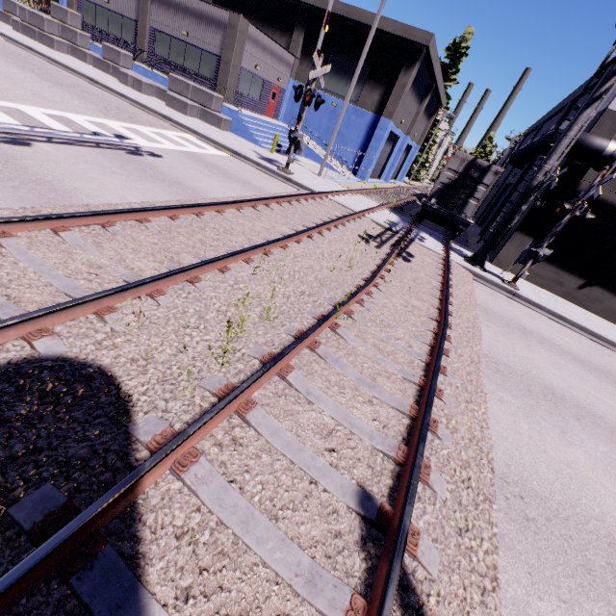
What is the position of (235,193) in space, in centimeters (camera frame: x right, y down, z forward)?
(-258, -404, 1091)

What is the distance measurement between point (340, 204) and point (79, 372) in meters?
13.7

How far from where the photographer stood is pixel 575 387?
793 centimetres

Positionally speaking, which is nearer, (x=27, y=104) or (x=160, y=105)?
(x=27, y=104)

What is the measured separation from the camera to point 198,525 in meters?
2.50

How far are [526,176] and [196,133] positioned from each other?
22160mm

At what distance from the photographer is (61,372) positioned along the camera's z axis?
3121mm

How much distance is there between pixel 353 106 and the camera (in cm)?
2652

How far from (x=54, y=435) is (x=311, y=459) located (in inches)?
94.2

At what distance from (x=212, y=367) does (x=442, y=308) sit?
6787mm

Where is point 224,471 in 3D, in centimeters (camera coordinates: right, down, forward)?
(-79, 154, 291)

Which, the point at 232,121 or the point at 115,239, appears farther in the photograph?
the point at 232,121

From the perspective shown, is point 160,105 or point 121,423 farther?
point 160,105

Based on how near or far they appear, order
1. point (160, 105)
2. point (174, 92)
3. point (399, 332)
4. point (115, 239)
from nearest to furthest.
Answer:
point (115, 239)
point (399, 332)
point (160, 105)
point (174, 92)

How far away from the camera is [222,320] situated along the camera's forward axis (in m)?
4.83

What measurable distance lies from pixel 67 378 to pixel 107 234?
10.9ft

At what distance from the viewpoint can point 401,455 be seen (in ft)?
12.2

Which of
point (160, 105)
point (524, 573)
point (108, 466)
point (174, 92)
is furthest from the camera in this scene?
point (174, 92)

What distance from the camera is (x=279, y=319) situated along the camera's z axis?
5434 millimetres

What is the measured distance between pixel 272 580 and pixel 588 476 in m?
5.70

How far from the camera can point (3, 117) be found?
8.75 meters

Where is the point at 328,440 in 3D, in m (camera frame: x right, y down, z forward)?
(0.24, 1.57, 3.65)

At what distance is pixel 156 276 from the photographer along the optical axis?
4.56 meters
